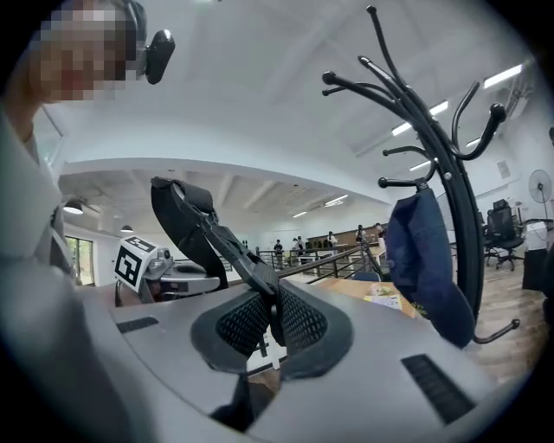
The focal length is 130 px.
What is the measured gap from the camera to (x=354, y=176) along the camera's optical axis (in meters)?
2.803

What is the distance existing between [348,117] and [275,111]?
63.27 inches

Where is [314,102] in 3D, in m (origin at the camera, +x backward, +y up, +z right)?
(-1.963, 2.229, 0.701)

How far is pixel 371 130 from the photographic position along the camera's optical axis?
2414mm

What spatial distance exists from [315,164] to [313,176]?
10.52 inches

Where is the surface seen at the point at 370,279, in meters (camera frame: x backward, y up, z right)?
(-1.159, -0.645, 0.985)

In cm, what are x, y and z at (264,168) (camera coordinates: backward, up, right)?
(-153.8, 62.1, -16.6)

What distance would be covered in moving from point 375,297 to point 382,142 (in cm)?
388.5

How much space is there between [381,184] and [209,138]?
166.7 cm

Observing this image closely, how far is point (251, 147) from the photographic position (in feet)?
4.983

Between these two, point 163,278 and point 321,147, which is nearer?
point 163,278

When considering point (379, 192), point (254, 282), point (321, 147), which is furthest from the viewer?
point (379, 192)

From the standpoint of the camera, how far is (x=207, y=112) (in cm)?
130.2

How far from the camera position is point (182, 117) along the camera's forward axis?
1.110 meters

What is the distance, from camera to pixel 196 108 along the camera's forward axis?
123.0 cm

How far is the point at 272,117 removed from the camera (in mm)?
1861

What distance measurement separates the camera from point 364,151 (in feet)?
10.039

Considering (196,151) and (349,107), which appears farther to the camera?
(349,107)

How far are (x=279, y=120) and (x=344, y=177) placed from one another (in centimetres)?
172.9

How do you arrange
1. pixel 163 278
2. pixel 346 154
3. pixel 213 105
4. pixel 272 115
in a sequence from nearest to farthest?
pixel 163 278 → pixel 213 105 → pixel 272 115 → pixel 346 154

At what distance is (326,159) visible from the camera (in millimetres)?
2323

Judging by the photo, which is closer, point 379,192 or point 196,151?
point 196,151

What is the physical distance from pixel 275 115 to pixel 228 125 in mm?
985
